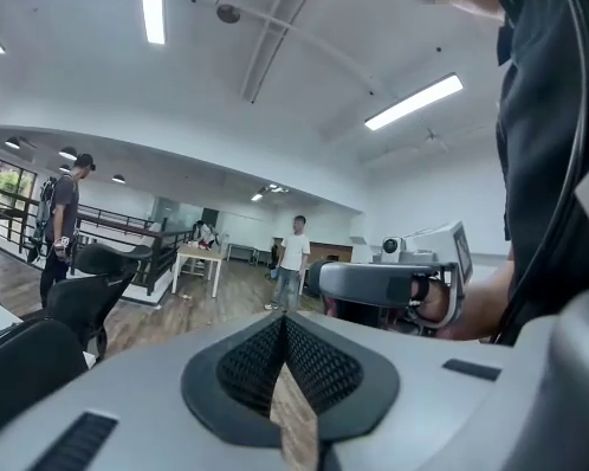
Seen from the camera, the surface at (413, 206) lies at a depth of two hundred eighty-three centimetres.
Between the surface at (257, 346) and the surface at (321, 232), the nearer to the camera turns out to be the surface at (257, 346).
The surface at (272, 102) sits two hundred fifty-four centimetres from the camera.
